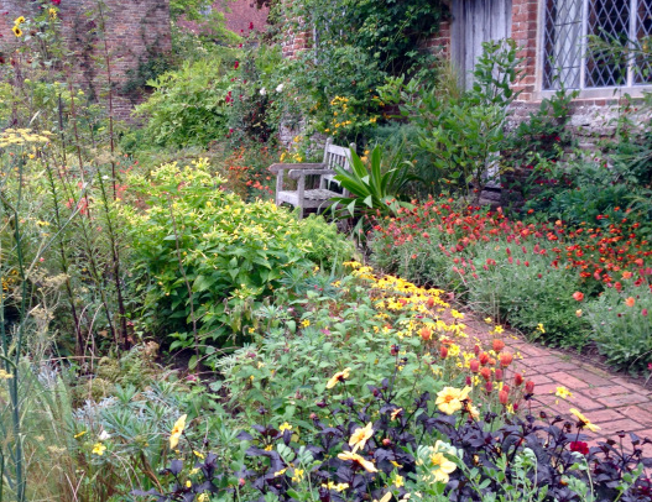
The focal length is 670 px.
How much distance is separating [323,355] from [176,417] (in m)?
0.61

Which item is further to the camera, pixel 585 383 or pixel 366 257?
pixel 366 257

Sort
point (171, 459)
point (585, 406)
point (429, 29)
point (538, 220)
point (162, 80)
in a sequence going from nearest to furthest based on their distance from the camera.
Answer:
point (171, 459) → point (585, 406) → point (538, 220) → point (429, 29) → point (162, 80)

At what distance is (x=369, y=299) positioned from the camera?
334 cm

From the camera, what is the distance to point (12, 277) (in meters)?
3.81

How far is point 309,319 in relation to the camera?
3.35 metres

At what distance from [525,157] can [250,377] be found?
182 inches

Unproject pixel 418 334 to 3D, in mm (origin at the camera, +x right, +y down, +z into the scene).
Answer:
(410, 369, 2964)

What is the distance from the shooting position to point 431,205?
20.3 ft

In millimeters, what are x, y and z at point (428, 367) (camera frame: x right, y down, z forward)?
(425, 484, 2782)

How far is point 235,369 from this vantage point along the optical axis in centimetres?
266

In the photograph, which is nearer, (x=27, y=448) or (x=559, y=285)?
(x=27, y=448)

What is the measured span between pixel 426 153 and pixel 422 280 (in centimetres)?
210

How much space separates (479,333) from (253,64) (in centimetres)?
836

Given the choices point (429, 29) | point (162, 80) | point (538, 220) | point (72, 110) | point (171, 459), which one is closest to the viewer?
point (171, 459)

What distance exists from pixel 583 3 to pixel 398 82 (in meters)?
1.95

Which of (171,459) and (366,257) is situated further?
(366,257)

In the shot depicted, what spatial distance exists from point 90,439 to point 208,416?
0.41 meters

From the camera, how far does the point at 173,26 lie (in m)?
18.5

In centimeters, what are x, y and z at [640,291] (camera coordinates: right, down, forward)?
(193, 25, 411)

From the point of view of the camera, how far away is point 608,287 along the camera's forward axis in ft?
14.2

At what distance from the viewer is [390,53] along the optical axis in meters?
8.27

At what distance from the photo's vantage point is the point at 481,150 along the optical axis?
6.19 m
